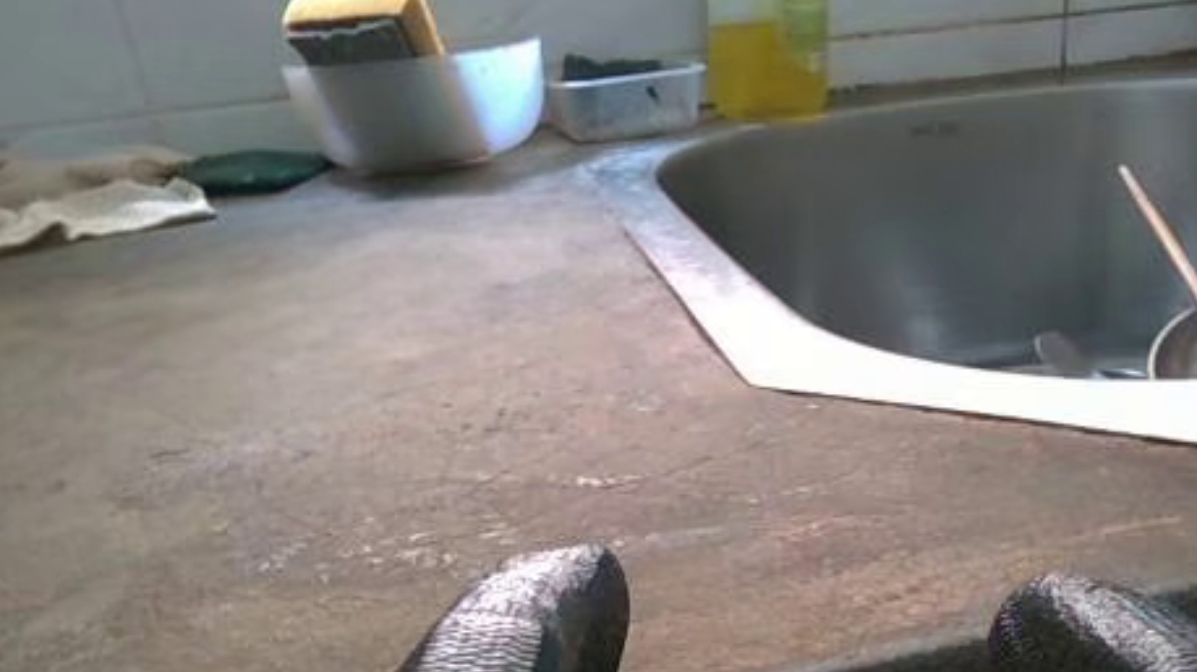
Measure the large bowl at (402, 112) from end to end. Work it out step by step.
Actual size ≈ 11.7 cm
Opposite edges: (309, 123), (541, 97)
Apparent size = √((541 − 309)² + (123 − 97)²) = 233 px
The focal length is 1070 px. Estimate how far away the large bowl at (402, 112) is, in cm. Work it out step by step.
Distance = focal length × actual size / apparent size = 1070 × 11.7 / 233 = 53.7 cm
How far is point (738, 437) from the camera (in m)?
0.227
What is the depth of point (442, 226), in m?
0.443
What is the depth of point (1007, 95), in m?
0.656
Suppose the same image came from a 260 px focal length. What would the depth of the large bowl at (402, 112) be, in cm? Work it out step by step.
Distance = focal length × actual size / apparent size = 260 × 11.7 / 233 = 13.1 cm
